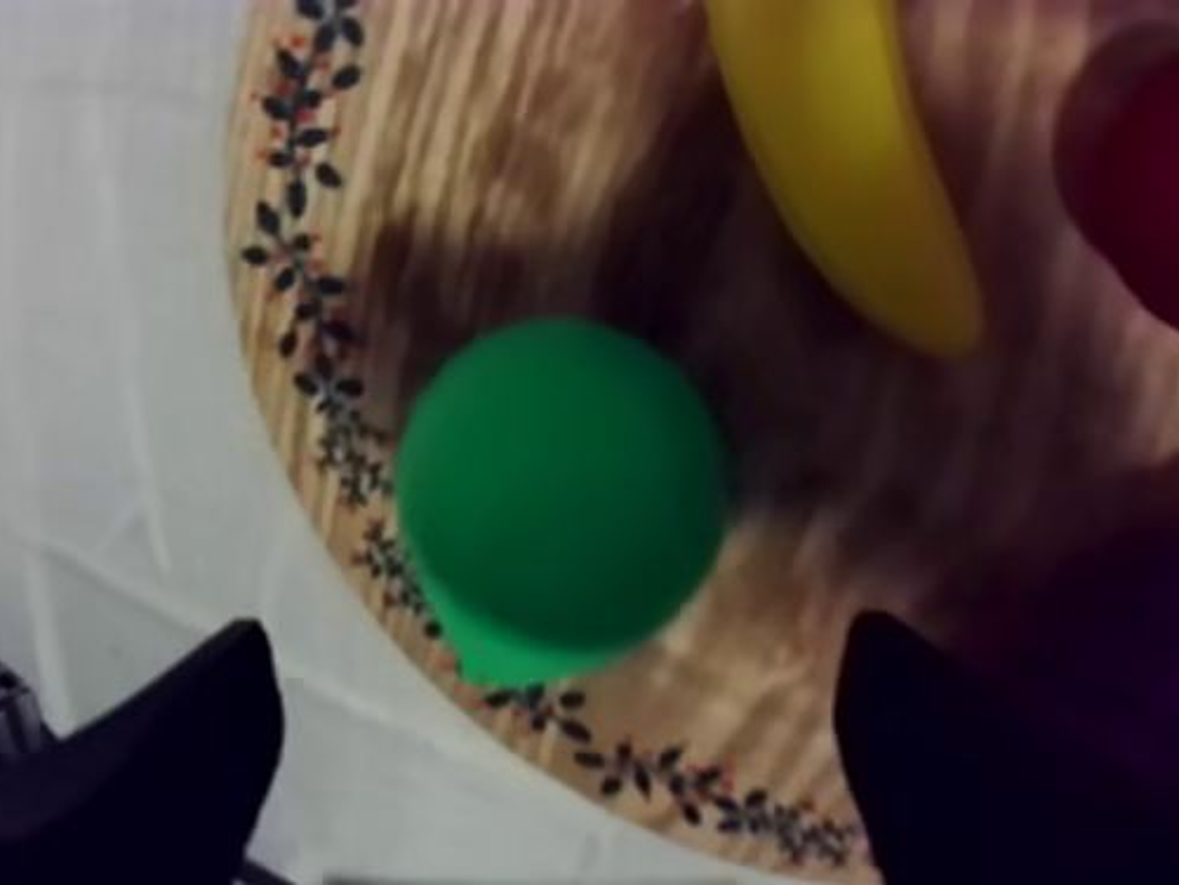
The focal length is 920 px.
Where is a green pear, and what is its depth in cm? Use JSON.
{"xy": [563, 495], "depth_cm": 15.3}
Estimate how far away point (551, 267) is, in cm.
19.3
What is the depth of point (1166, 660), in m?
0.139
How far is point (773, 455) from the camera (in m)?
0.193
